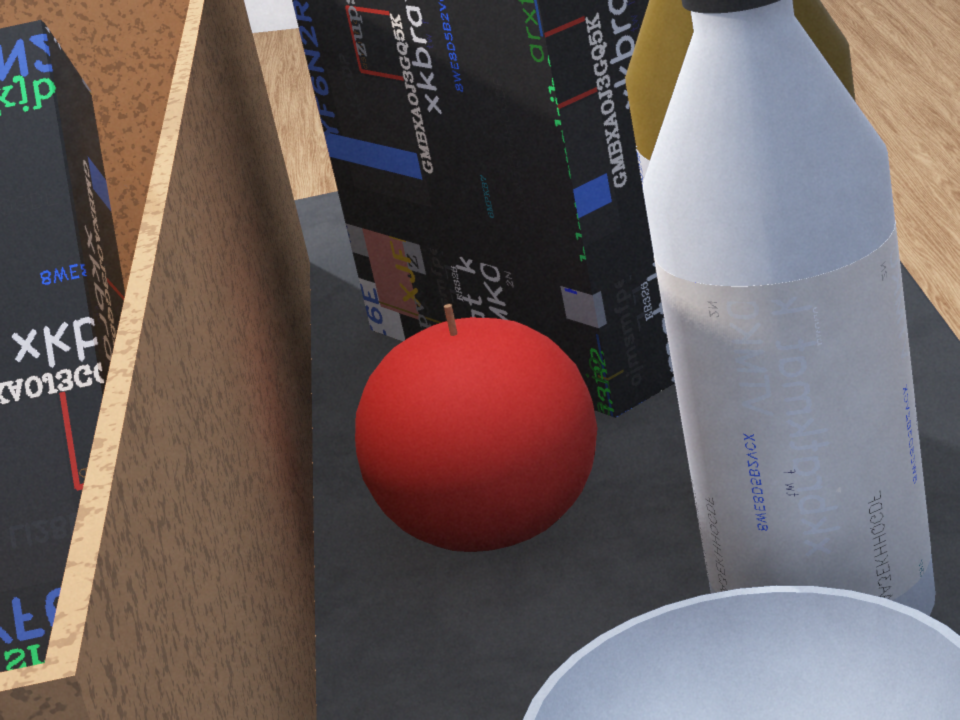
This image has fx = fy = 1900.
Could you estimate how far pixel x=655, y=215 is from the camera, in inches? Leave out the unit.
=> 19.9
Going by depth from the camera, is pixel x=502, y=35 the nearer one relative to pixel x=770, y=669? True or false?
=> false
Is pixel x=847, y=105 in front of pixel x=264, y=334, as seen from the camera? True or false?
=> true
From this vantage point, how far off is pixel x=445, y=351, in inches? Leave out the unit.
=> 23.8
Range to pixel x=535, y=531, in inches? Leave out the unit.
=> 24.2
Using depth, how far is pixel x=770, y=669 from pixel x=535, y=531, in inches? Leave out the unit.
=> 4.8
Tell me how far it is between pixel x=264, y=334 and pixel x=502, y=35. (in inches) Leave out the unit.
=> 5.2
